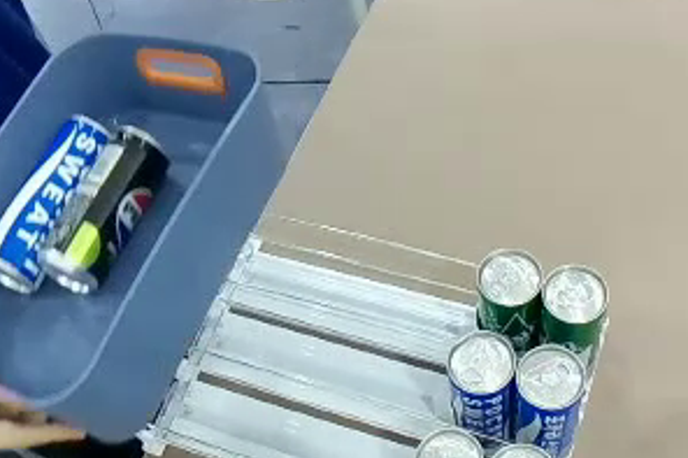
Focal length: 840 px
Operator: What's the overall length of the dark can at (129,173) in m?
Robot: About 0.140 m
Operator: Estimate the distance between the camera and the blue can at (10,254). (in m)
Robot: About 0.616 m
